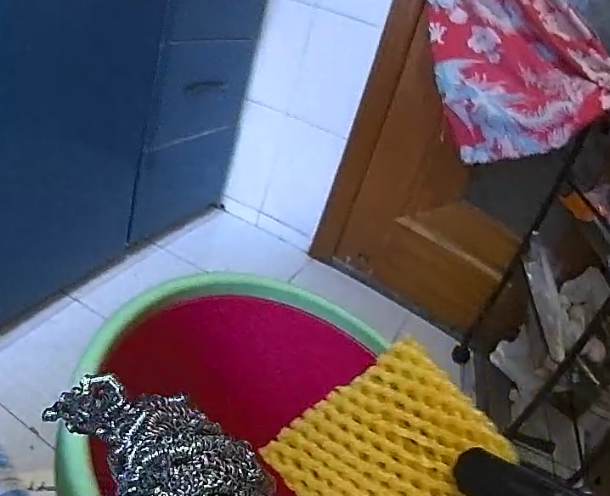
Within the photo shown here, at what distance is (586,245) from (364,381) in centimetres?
107.4

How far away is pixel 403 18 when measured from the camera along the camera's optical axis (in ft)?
3.619

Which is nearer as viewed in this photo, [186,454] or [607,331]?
[186,454]

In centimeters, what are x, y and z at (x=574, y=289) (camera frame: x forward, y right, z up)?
(107.8, 61.4, -5.6)

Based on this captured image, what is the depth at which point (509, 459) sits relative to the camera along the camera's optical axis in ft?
0.609

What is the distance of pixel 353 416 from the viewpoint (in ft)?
0.684

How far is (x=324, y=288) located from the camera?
1339mm

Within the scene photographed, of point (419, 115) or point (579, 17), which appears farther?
point (419, 115)

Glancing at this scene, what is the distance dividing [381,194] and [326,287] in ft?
0.912

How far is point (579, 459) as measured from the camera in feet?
3.235

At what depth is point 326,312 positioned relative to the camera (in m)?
0.352

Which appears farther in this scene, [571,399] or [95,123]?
[571,399]

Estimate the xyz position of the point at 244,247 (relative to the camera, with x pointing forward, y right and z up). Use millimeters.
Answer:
(1381, -159, 1)

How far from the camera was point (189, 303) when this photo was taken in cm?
30.9

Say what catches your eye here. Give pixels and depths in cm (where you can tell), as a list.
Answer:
- foam net (372, 462)
- hanging cloth (521, 46): 96.9 cm

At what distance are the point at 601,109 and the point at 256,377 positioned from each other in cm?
81.1

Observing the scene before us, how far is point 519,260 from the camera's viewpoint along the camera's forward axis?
114.0cm

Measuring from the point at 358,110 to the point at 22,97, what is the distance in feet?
2.528
